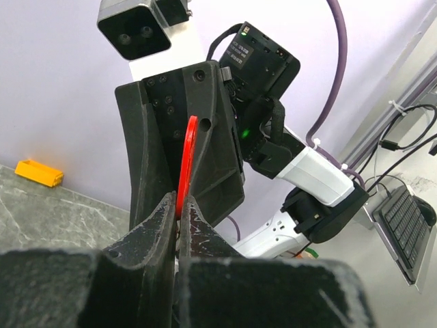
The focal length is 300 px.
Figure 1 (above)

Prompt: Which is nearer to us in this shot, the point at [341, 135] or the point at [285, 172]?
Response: The point at [285, 172]

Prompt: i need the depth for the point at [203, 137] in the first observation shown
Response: About 18.3 centimeters

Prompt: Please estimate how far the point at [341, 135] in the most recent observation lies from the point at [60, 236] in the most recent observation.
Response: About 73.1 centimeters

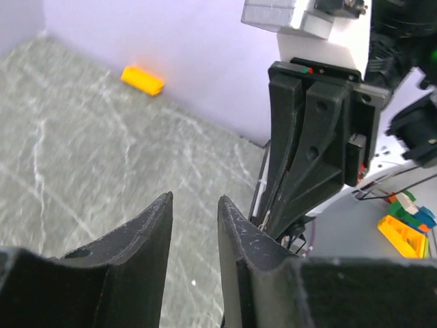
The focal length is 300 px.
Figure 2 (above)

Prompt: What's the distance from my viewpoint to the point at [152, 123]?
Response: About 74.8 centimeters

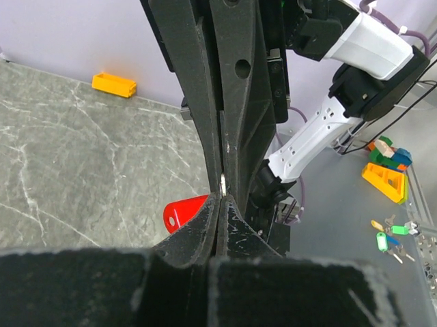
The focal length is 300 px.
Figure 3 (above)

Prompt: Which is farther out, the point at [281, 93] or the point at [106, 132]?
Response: The point at [106, 132]

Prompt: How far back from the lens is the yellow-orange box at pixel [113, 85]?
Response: About 81.5 centimeters

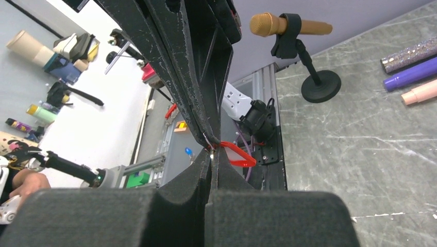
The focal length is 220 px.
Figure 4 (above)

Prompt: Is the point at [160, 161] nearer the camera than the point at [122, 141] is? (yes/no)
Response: Yes

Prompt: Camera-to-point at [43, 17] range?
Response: About 262.7 centimeters

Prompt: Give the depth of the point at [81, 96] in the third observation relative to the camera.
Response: About 80.2 centimeters

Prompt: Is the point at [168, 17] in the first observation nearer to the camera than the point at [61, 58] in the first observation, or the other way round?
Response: The point at [168, 17] in the first observation

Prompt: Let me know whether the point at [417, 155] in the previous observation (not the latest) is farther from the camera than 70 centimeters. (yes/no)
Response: Yes

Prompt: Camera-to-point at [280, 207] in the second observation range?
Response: About 22.0 centimeters

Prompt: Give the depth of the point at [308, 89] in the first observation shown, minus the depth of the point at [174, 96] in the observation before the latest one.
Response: -17.9 centimeters

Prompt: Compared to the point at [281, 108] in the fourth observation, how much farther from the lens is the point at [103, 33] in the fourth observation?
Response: About 226.2 centimeters

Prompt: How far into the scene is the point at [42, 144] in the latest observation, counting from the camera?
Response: About 201.6 centimeters

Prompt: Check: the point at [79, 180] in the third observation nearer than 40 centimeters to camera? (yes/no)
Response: No

